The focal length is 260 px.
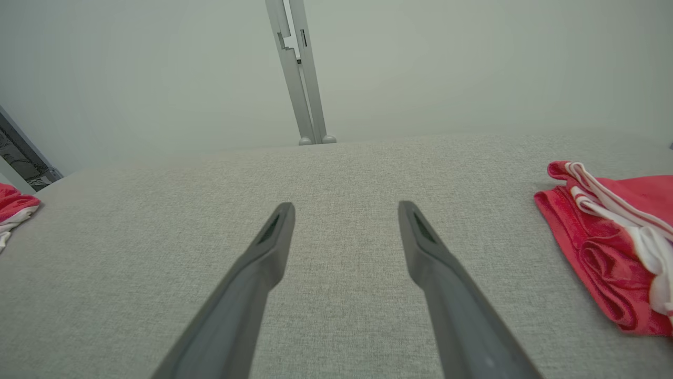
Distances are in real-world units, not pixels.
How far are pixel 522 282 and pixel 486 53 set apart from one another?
1.850ft

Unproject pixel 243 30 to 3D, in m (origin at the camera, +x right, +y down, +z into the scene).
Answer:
(-0.213, -0.366, 0.596)

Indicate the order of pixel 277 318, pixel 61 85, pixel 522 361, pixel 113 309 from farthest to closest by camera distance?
pixel 61 85 → pixel 113 309 → pixel 277 318 → pixel 522 361

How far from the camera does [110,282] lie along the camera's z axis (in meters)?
0.246

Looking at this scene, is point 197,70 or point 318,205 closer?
point 318,205

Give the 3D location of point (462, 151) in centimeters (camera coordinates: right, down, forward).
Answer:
(17.0, -4.9, 34.8)

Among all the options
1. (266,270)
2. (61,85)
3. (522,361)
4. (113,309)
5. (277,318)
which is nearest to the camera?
(522,361)

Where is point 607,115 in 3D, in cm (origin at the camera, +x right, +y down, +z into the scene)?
(66.9, -18.2, 61.0)

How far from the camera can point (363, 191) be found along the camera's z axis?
0.300 meters

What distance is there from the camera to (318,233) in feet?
0.837

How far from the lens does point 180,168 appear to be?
0.425 metres

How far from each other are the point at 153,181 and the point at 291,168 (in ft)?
0.728

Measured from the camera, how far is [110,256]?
0.275 meters

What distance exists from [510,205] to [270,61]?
59.8 centimetres

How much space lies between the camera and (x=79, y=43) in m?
0.647

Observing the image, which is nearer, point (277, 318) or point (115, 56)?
point (277, 318)

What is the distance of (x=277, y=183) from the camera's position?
338mm

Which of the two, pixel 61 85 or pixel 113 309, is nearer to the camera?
pixel 113 309

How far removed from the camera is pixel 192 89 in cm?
69.3

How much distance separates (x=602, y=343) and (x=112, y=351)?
0.346 m

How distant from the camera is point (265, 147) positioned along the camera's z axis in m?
0.776

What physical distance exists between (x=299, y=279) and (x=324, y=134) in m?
0.571

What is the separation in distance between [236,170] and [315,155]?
0.394 feet
